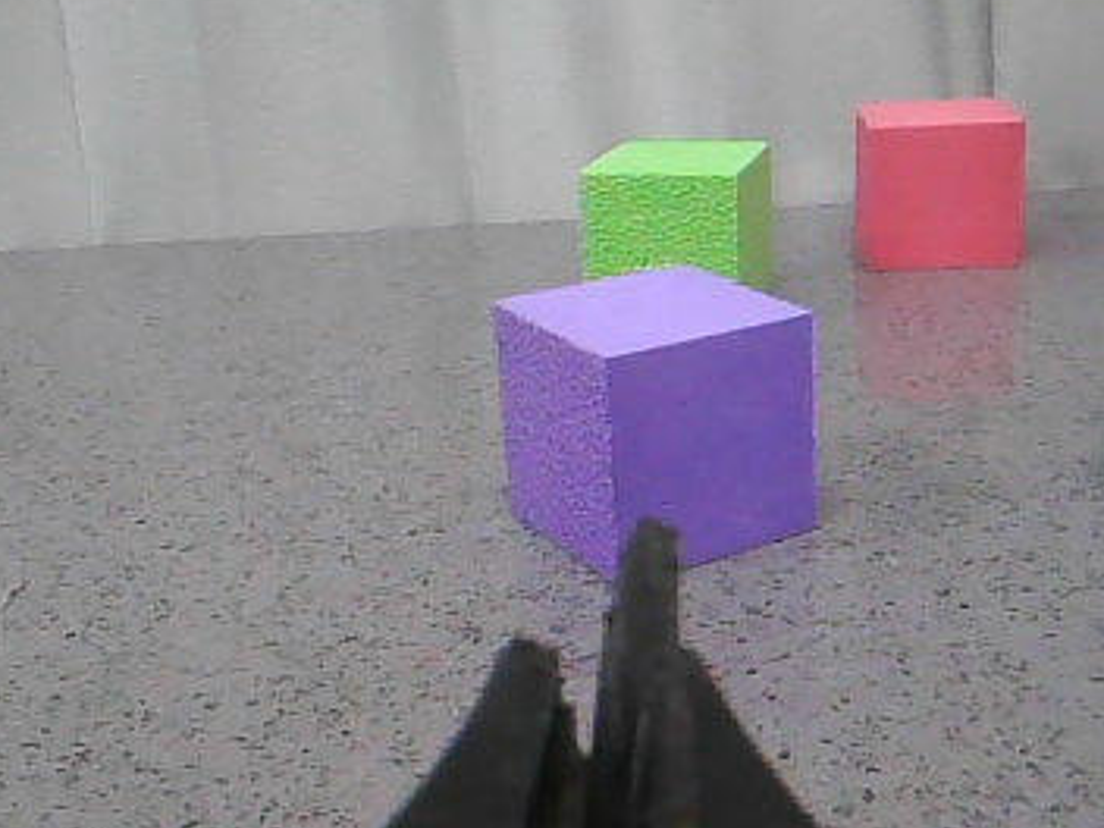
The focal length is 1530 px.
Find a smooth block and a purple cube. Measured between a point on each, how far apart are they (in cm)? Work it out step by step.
Smooth block: pixel (936, 161), depth ≈ 61.9 cm
Purple cube: pixel (657, 390), depth ≈ 36.1 cm
Gap in the image plane ≈ 15.2 cm
Depth gap = 61.9 - 36.1 = 25.8 cm
Total distance = √(gap in the image plane² + depth gap²) = √(15.2² + 25.8²) = 29.9 cm
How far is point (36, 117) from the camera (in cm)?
73.3
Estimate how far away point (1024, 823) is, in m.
0.276
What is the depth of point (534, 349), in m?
0.384
